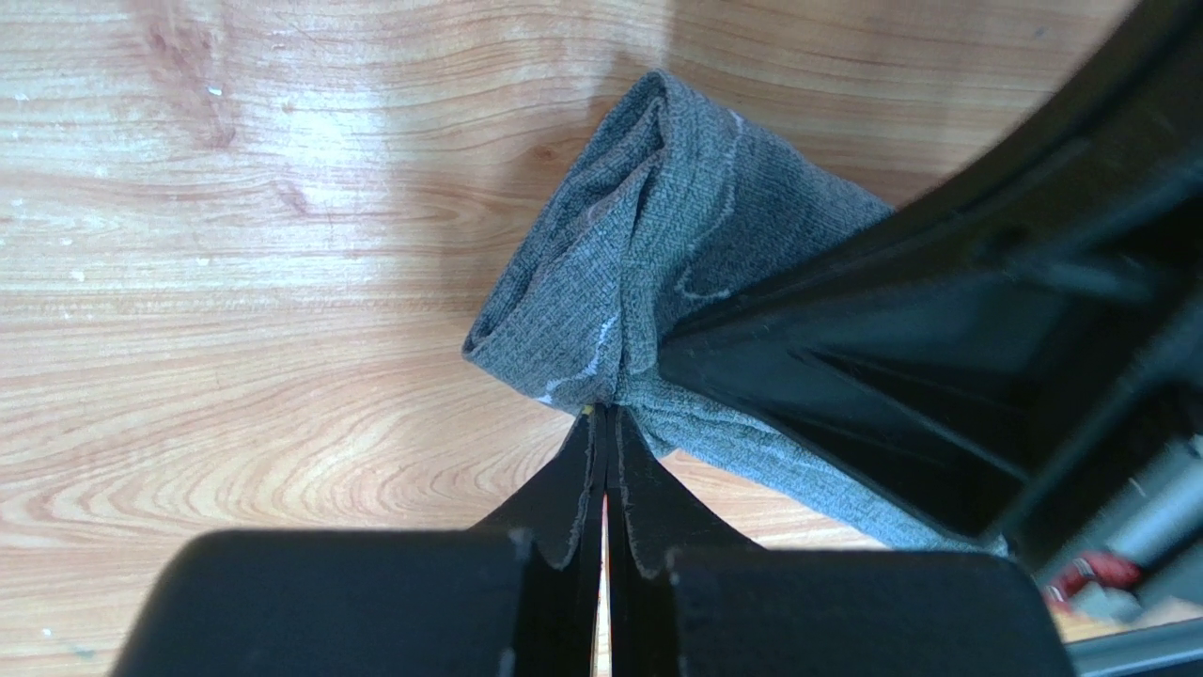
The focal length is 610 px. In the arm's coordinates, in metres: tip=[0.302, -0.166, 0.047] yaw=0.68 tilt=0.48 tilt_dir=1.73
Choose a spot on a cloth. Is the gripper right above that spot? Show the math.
Cloth: at (691, 208)
Where the gripper would land: (576, 352)
Offset right in the image ≈ 0.020 m
Offset up in the image ≈ 0.050 m
Image right, in the arm's axes = (cos(yaw), sin(yaw)) = (cos(0.68), sin(0.68)) = (0.778, 0.629)
Image up, in the arm's axes = (-sin(yaw), cos(yaw)) = (-0.629, 0.778)
Move = offset right × image right + offset up × image up = 0.020 × (0.778, 0.629) + 0.050 × (-0.629, 0.778) = (-0.016, 0.051) m
Goal = tip + move = (0.302, -0.166) + (-0.016, 0.051) = (0.286, -0.115) m
Length of the move = √((-0.016)² + 0.051²) = 0.053 m
Lined up (within 0.02 m)? 0.053 ≥ 0.02, so no
